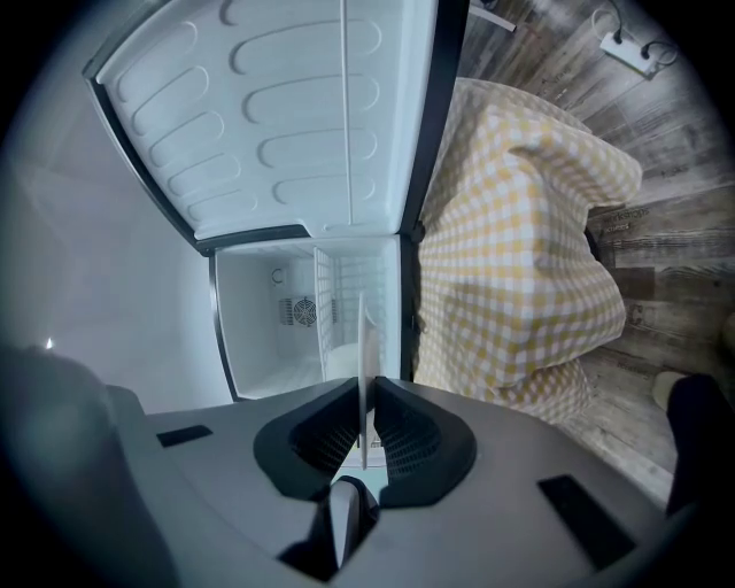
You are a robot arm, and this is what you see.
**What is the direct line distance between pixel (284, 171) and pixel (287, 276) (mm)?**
My estimate is 393mm.

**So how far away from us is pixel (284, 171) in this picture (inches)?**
It's roughly 7.6in from the lens.

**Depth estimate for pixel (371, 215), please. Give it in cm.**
It's 24.1cm away.

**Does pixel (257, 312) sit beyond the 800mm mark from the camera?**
No.

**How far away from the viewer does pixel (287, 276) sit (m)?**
0.539m.

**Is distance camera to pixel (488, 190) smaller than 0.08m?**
No.

